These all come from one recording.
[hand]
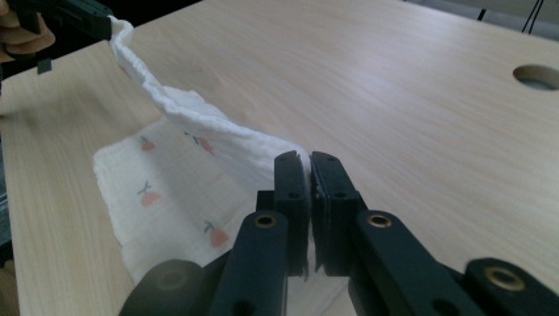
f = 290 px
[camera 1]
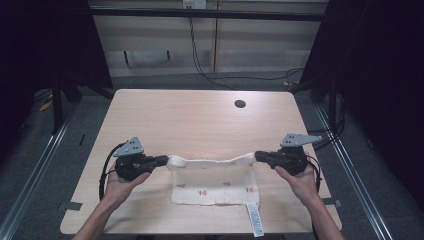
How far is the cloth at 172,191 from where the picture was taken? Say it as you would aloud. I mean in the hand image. Ten inches.
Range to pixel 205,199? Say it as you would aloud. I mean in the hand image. Ten inches.
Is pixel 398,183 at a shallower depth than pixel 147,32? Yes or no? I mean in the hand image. Yes.
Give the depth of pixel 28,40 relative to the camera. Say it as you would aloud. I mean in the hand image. Twelve inches.
